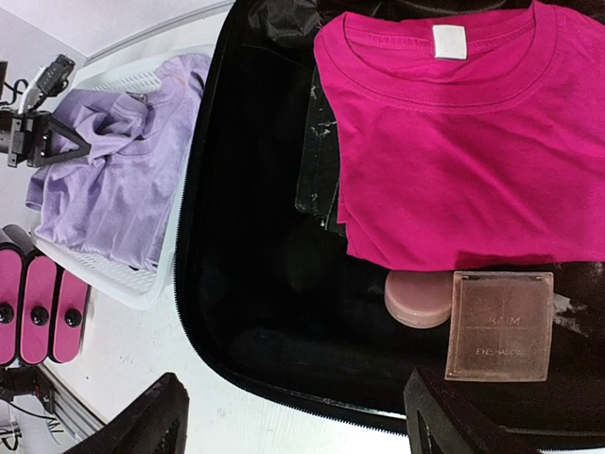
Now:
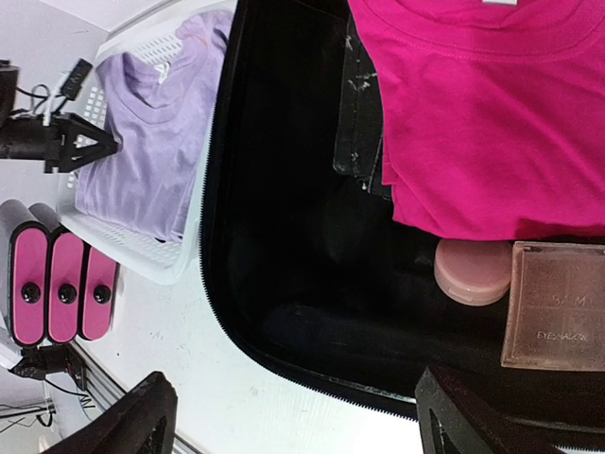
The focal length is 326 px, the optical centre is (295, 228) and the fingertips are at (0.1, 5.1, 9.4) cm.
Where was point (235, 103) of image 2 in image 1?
[210, 143]
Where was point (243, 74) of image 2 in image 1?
[218, 118]
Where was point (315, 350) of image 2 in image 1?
[279, 369]
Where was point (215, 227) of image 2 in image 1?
[188, 258]
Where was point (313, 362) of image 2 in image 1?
[277, 379]
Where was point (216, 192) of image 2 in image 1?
[190, 227]
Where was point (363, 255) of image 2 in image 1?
[321, 285]
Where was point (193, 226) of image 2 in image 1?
[167, 256]
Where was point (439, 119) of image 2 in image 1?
[389, 165]
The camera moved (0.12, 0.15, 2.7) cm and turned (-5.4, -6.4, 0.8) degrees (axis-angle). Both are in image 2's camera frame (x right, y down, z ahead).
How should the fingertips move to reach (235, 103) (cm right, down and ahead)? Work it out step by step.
In image 1: (210, 143)
Lens distortion: too large to triangulate
Depth ≈ 21.9 cm
Right of the camera ≈ -4.3 cm
Down from the camera ≈ -8.9 cm
From the fingertips = (right, down, depth) - fingertips = (-4.3, -8.9, 21.9) - (0.1, 5.1, 9.4) = (-4.4, -14.0, 12.5) cm
Between the fingers? no
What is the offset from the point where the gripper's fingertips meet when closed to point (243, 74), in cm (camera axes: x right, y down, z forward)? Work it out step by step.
In image 1: (218, 118)
Lens distortion: too large to triangulate
Depth ≈ 22.0 cm
Right of the camera ≈ -3.9 cm
Down from the camera ≈ -11.3 cm
From the fingertips = (right, down, depth) - fingertips = (-3.9, -11.3, 22.0) - (0.1, 5.1, 9.4) = (-4.0, -16.4, 12.6) cm
Between the fingers? no
